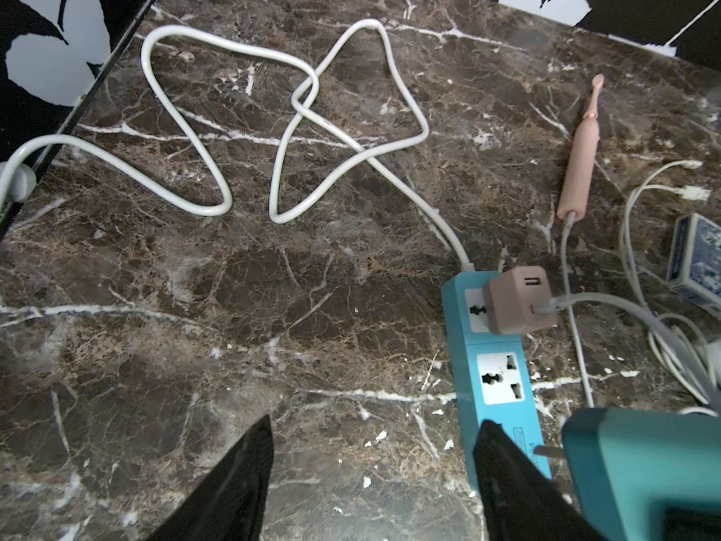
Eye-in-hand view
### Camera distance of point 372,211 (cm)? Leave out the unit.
29.5

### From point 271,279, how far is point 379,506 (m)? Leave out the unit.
0.182

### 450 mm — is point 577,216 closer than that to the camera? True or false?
True

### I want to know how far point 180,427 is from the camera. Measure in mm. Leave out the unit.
222

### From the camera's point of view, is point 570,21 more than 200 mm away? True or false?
True

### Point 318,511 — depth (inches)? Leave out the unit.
8.5

